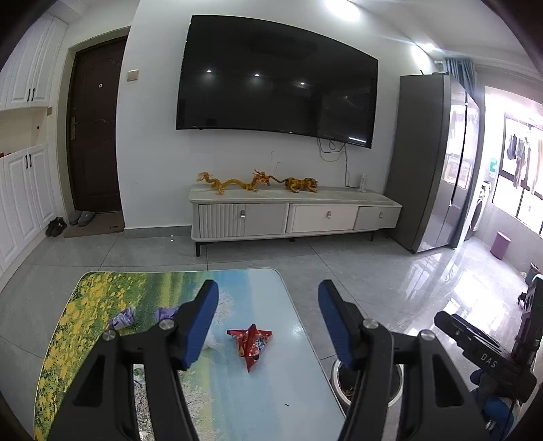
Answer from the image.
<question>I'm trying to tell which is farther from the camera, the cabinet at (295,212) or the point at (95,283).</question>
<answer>The cabinet at (295,212)</answer>
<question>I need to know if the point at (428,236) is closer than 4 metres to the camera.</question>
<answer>Yes</answer>
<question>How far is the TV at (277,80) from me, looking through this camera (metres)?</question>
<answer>About 1.164 metres</answer>
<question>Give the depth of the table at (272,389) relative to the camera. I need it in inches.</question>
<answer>About 10.6 inches</answer>
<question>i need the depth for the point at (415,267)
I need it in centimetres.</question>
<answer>About 146.0 centimetres</answer>
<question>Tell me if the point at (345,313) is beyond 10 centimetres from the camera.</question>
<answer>No</answer>
